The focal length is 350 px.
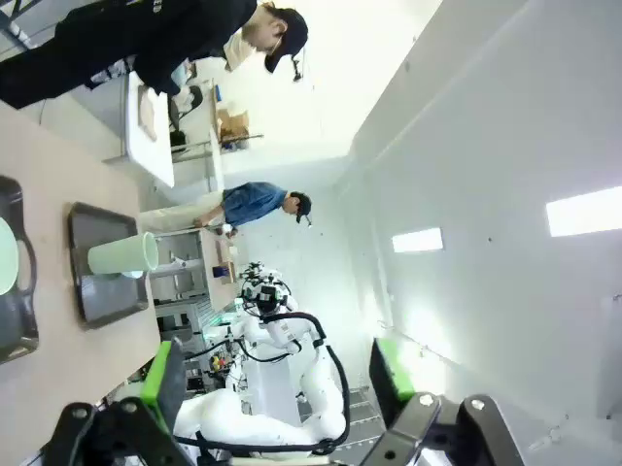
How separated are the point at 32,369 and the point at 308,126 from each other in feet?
14.665

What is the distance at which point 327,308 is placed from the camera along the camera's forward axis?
5134mm

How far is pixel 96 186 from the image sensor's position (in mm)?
819

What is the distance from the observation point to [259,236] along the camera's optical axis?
17.040ft

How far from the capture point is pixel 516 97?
160.7 centimetres

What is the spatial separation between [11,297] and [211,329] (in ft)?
7.259

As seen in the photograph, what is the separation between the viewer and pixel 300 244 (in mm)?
5199

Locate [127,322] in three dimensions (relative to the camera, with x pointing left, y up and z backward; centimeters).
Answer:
(49.3, -23.0, -88.8)

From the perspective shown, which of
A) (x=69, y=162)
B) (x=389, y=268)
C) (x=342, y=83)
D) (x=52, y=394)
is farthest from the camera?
(x=342, y=83)

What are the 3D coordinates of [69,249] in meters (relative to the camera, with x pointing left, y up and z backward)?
(0.508, -0.018, -0.650)

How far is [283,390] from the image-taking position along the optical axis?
272.0cm

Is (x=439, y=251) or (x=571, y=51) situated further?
(x=439, y=251)

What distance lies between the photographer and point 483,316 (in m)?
2.214

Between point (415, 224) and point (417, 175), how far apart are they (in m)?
0.468

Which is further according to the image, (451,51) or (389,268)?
(389,268)

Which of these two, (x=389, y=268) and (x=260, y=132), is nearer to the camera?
(x=389, y=268)

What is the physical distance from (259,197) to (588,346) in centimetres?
231.1

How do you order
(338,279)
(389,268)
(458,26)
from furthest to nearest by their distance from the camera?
(338,279) → (389,268) → (458,26)

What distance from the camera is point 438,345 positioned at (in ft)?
9.480

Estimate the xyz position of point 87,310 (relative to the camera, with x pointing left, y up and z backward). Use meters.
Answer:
(0.483, -0.156, -0.678)

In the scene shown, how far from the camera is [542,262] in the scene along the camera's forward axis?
1.603m

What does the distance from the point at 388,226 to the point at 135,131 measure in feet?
9.812

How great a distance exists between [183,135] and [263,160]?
1.084 m
